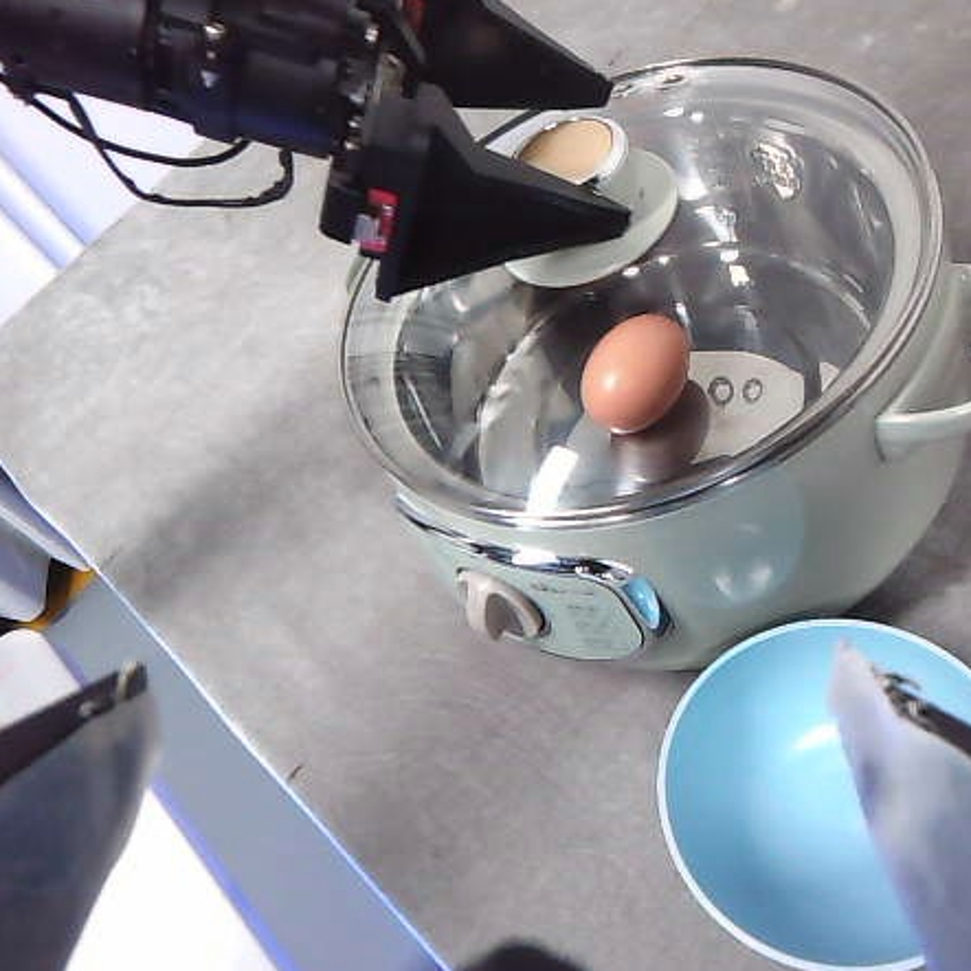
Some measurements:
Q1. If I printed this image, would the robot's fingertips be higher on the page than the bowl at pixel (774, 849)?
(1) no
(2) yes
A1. (2)

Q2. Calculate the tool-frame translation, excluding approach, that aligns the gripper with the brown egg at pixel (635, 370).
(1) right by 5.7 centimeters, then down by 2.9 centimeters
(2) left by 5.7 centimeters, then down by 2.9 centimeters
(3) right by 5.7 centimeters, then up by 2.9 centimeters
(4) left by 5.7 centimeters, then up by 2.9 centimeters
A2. (1)

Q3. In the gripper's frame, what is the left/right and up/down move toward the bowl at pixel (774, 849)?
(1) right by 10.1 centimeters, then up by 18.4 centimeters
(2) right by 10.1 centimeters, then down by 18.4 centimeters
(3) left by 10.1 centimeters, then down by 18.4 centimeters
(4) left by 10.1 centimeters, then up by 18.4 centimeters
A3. (2)

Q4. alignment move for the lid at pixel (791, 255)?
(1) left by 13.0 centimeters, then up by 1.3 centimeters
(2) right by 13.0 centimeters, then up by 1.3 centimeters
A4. (2)

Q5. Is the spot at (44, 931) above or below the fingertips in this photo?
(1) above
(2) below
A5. (2)

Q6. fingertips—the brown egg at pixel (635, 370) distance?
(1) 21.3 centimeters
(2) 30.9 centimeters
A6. (2)

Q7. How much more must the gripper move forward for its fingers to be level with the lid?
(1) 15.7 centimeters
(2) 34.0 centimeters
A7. (2)

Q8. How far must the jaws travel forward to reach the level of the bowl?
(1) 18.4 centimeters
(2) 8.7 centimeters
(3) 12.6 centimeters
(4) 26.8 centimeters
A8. (1)

